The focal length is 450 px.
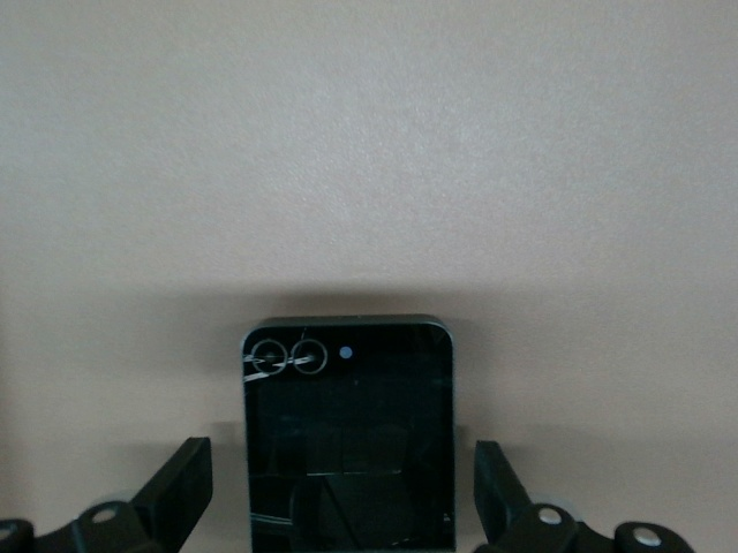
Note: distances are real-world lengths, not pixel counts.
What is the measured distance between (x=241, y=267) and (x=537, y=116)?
0.116 metres

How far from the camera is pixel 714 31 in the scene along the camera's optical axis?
15.1 cm

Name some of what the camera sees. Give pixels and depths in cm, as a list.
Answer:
- flip phone [347, 437]: 14.6 cm
- table [369, 150]: 15.4 cm

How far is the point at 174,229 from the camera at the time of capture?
0.513ft

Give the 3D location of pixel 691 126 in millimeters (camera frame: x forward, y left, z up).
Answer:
(154, -111, 54)

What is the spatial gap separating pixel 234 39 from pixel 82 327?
11.5 centimetres

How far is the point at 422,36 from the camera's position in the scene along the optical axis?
0.150 metres

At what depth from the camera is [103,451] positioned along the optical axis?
16.3 cm

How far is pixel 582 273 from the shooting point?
0.158 metres

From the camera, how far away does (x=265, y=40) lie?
15.0 centimetres

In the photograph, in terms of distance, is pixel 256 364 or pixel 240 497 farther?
pixel 240 497

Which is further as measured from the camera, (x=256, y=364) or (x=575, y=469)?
(x=575, y=469)

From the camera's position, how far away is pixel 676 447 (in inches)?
6.48

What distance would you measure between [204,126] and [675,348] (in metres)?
0.185

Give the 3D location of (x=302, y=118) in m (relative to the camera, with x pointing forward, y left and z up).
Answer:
(0.153, 0.024, 0.056)

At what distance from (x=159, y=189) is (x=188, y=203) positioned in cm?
1.1

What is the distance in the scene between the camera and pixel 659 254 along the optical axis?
0.518 feet
